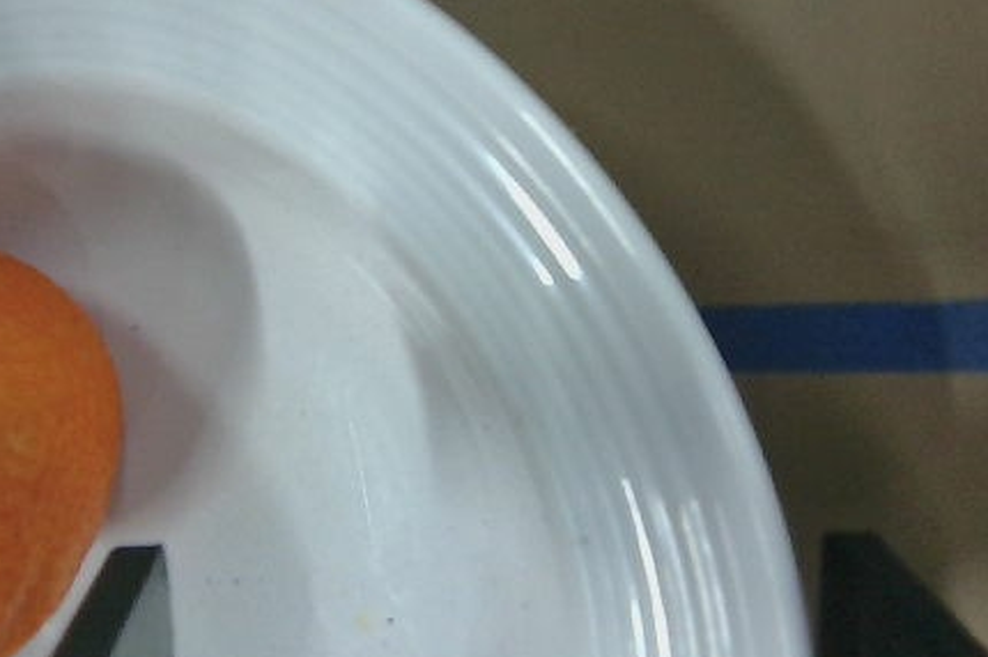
**Question:** what's the in-plane offset to the round white plate at x=446, y=474 from the tool tip's line
I need it in inches.
**Answer:** 0.2 inches left / 0.3 inches up.

**Question:** Give me the depth of the round white plate at x=446, y=474.
1) 3.8 inches
2) 6.8 inches
**Answer:** 2

